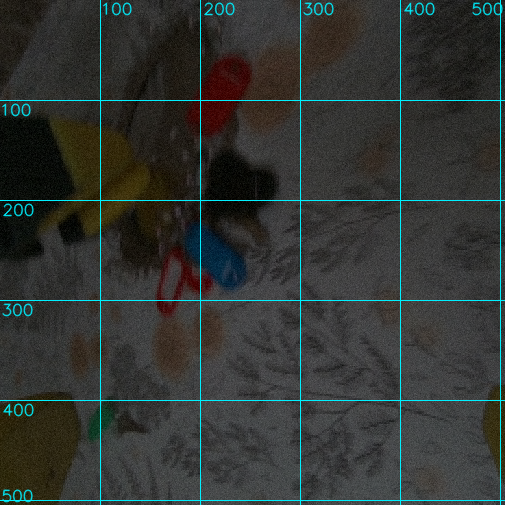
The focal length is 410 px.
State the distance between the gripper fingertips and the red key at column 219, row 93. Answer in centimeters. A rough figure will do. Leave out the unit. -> 18
